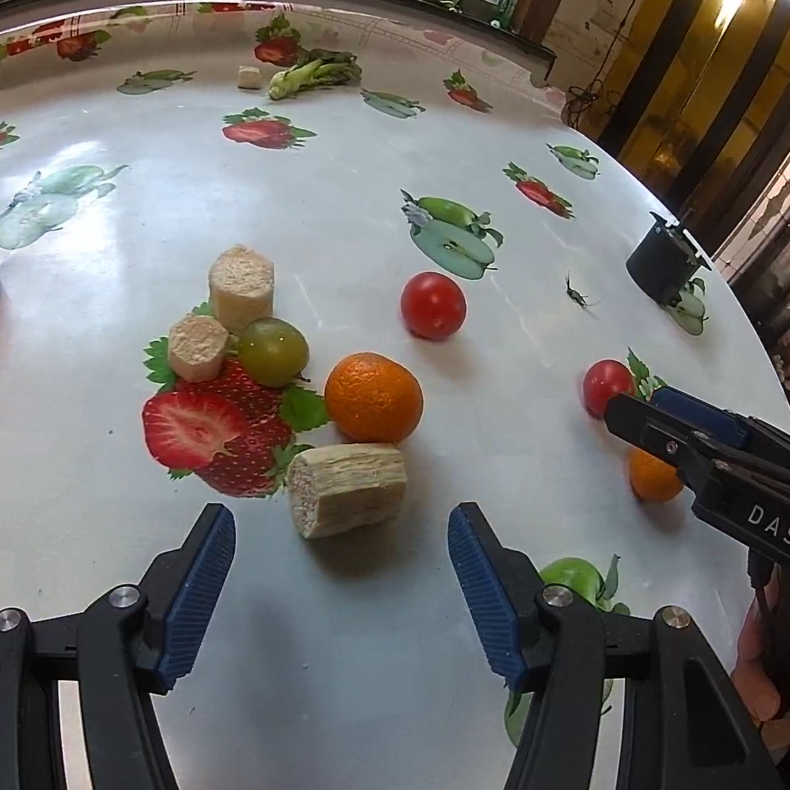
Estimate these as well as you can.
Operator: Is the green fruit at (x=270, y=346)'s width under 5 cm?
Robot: yes
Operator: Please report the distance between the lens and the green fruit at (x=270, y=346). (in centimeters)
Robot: It's about 15.6 cm away.
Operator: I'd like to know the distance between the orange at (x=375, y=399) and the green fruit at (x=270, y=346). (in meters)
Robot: About 0.044 m apart.
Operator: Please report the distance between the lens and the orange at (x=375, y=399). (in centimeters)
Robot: Looks like 14.5 cm.
